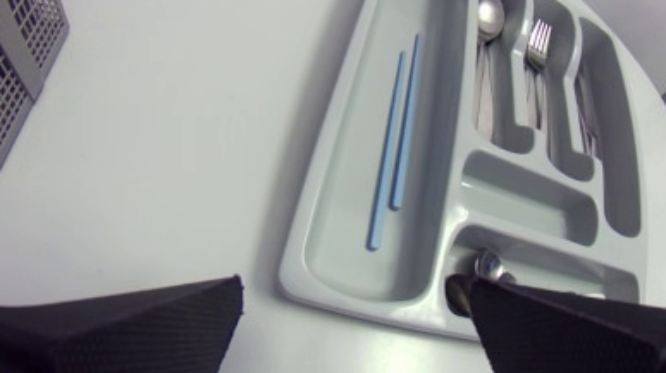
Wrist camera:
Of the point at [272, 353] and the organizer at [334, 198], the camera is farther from the organizer at [334, 198].
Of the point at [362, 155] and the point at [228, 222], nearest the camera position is the point at [228, 222].
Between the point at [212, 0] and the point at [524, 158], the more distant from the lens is the point at [212, 0].
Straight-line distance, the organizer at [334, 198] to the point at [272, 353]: 4.2 inches.
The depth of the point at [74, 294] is 7.8 inches.
